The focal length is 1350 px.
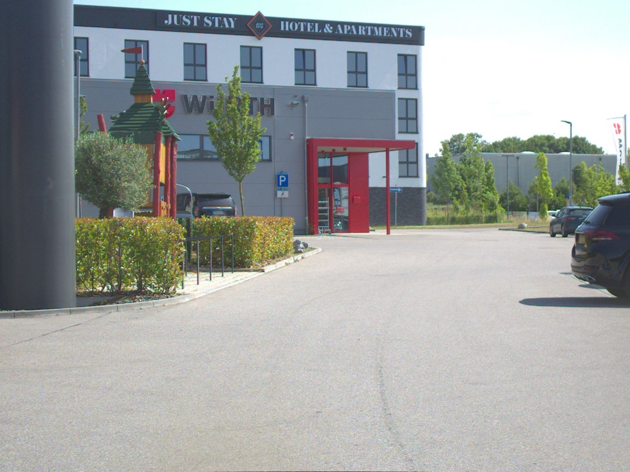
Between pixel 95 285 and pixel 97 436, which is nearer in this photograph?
pixel 97 436

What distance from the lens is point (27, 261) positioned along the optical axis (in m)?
18.5

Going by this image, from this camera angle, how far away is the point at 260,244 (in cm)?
2929

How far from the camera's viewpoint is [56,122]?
18.6 m

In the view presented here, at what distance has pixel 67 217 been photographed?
18.6 meters

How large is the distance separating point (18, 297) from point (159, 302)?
1922 millimetres

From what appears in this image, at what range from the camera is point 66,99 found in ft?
61.0

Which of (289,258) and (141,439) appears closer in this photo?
(141,439)

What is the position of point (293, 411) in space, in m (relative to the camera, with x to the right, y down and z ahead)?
(-0.16, 1.32, 10.18)

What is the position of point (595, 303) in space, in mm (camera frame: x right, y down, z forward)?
(4298, 1032, 20717)

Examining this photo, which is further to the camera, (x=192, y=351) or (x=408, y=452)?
(x=192, y=351)

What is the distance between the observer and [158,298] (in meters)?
19.4

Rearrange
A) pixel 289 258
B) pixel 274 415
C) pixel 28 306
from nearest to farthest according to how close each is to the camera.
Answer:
pixel 274 415
pixel 28 306
pixel 289 258

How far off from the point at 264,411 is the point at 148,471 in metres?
2.33

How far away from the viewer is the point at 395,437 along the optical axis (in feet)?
29.7

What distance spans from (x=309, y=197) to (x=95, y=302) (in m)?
41.3

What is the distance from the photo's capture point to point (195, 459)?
8.20 m

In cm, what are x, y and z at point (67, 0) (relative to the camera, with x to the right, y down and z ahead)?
(-341, -323, 1855)

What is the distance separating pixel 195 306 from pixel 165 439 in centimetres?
1012

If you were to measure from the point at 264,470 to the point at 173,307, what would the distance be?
11063 millimetres

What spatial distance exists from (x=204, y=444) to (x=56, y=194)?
10.4 metres

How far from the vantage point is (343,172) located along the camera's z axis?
66448mm

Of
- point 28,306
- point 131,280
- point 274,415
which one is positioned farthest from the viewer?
point 131,280
